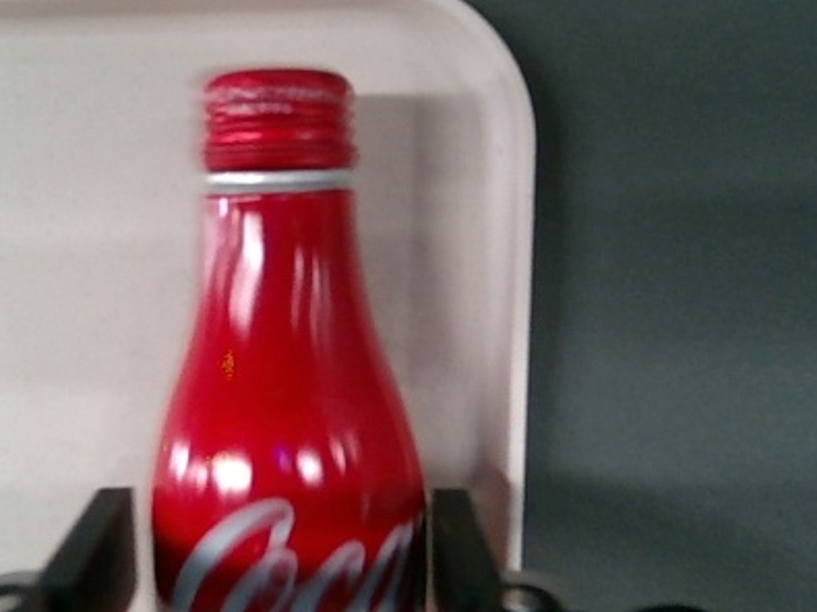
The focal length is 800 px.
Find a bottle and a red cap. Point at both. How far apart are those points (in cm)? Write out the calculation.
Bottle: pixel (286, 482), depth ≈ 12.2 cm
Red cap: pixel (274, 116), depth ≈ 12.9 cm
Offset in the image plane ≈ 5.7 cm
Depth offset = 12.9 − 12.2 = 0.7 cm
Straight-line distance = √(offset in the image plane² + depth offset²) = √(5.7² + 0.7²) = 5.7 cm
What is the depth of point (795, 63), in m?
0.164
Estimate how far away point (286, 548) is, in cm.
12.1
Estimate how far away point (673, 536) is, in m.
0.175
